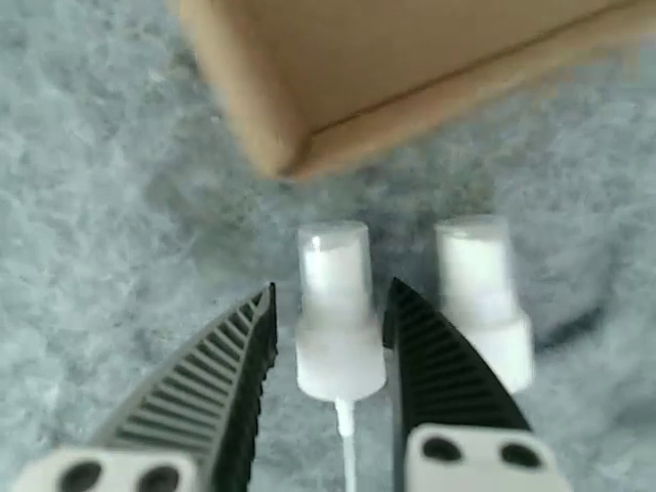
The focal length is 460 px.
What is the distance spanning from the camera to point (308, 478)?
0.513 feet

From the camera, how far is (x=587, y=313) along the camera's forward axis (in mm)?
138

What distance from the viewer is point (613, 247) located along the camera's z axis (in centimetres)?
13.2

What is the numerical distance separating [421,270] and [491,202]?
2.7 centimetres

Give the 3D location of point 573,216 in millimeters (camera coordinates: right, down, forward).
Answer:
(69, -9, 130)

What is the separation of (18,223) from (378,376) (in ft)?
0.358

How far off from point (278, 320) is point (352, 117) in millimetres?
62

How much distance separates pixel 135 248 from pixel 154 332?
27 millimetres

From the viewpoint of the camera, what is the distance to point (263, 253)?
13.4cm

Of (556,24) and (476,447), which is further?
(556,24)

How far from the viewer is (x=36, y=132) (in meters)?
0.124

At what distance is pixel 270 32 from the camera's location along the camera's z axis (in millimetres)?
119

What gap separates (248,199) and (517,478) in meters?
0.092

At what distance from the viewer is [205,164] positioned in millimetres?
126

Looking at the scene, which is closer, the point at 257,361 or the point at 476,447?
the point at 476,447

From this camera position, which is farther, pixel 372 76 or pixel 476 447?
pixel 372 76

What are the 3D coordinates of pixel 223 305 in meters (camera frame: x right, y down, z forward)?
(-0.031, 0.017, 0.139)

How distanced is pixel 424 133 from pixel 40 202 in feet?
0.353

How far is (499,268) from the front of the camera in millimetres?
119

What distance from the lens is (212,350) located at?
10.4 centimetres

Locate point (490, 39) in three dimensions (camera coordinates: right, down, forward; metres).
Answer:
(0.041, -0.053, 0.117)
